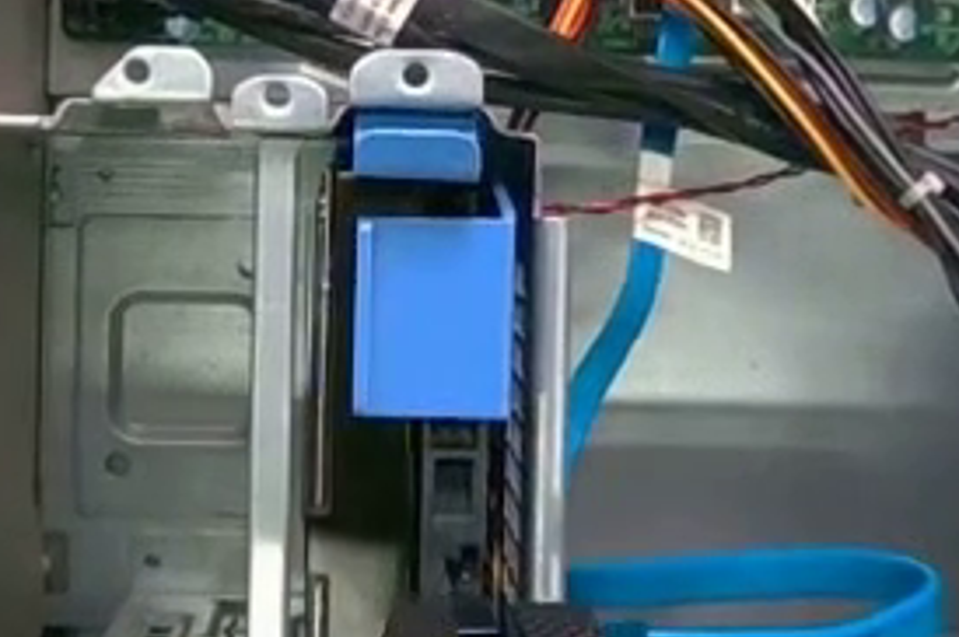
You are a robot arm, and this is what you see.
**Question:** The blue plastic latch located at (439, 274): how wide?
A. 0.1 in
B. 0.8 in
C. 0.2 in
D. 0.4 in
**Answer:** B

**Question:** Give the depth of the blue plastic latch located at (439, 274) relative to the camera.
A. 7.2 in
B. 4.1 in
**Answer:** A

